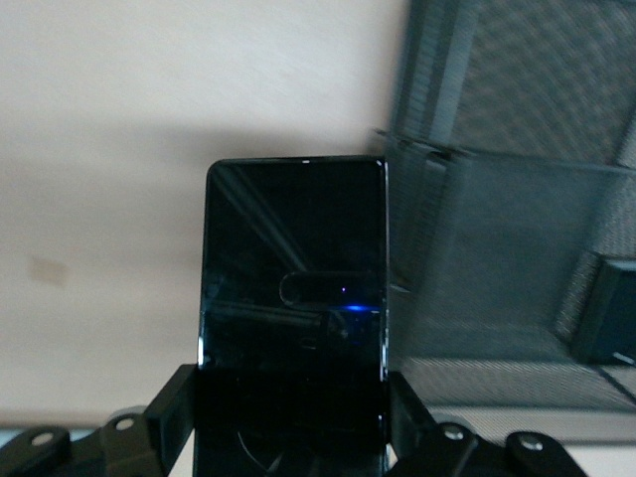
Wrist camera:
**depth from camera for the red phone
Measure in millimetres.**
I can't answer that: there isn't a red phone in the photo.

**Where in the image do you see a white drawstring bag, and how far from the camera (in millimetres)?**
I'd need a view that shows the white drawstring bag, and this one doesn't.

**Can you tell if the long slim black slab phone is closer to the camera than the spot at [133, 284]?**
Yep

